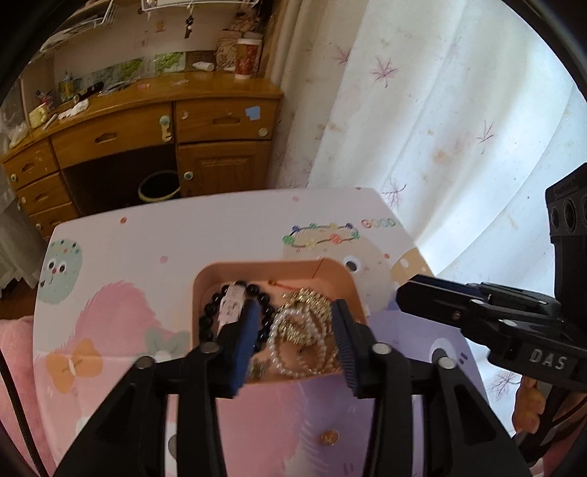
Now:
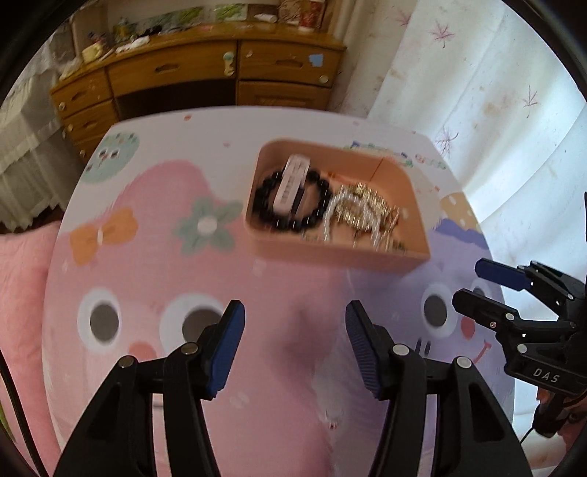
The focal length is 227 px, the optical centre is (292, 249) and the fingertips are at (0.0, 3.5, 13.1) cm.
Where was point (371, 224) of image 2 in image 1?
[315, 338]
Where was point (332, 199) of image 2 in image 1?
[274, 319]
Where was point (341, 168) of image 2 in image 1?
[281, 274]
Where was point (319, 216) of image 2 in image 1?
[263, 338]
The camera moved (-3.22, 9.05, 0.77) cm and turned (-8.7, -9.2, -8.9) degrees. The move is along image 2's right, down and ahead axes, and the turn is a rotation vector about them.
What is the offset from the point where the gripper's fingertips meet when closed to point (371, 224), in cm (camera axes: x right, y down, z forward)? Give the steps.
Same point in image 1: (315, 338)
Lens distortion: too large to triangulate
Estimated depth ≈ 22.4 cm
Right of the camera ≈ 8.2 cm
Down from the camera ≈ -2.6 cm
From the fingertips = (right, down, depth) − fingertips = (8.2, -2.6, 22.4) − (0.0, 3.5, 13.1) = (8.2, -6.1, 9.3) cm
Between the fingers? no
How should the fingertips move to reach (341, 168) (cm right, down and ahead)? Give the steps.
Same point in image 1: (281, 274)
Lens distortion: too large to triangulate
Estimated depth ≈ 26.2 cm
Right of the camera ≈ 6.1 cm
Down from the camera ≈ -10.0 cm
From the fingertips = (right, down, depth) − fingertips = (6.1, -10.0, 26.2) − (0.0, 3.5, 13.1) = (6.1, -13.5, 13.1) cm
Between the fingers? no
